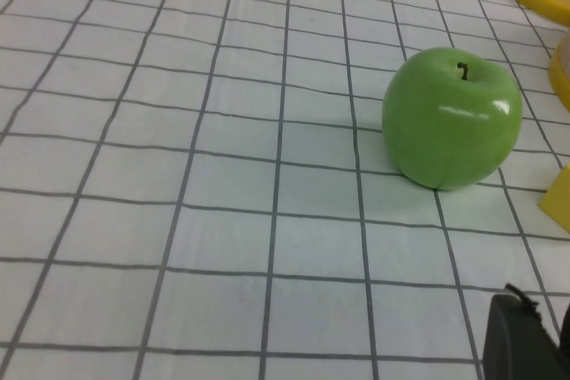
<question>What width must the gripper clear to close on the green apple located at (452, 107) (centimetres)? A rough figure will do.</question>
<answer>8 cm.</answer>
